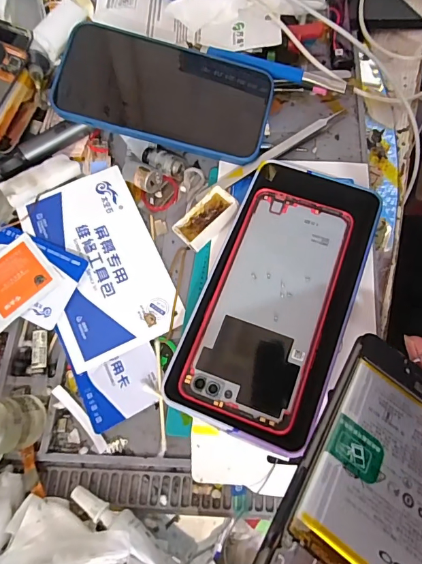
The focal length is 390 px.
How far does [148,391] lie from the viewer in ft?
0.878

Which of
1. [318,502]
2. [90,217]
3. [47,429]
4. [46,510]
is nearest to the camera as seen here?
[318,502]

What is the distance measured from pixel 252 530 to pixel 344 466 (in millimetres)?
122

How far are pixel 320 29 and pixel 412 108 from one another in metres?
0.108

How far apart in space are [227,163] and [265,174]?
3.5cm

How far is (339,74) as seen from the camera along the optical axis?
12.52 inches

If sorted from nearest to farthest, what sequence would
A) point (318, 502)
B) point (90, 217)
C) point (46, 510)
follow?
point (318, 502) → point (46, 510) → point (90, 217)

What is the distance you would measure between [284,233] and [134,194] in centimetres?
12.4

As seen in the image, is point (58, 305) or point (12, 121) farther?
point (12, 121)

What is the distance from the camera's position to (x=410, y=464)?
0.162 meters

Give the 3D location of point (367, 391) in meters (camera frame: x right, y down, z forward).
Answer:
(0.075, 0.051, 0.179)

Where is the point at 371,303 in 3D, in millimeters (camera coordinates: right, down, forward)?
(115, 14, 264)

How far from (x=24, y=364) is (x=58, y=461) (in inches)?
2.66

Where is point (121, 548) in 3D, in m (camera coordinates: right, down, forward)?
(-0.046, 0.142, 0.225)

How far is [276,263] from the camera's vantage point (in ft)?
0.883

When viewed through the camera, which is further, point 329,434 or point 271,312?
point 271,312

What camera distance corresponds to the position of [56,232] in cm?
29.9

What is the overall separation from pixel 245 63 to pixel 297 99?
5.5 cm

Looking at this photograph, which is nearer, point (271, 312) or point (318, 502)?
point (318, 502)

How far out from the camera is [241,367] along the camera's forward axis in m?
0.397

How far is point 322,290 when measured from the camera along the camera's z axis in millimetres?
258

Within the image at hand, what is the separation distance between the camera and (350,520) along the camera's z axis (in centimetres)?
14.1

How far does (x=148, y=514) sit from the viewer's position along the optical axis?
251mm
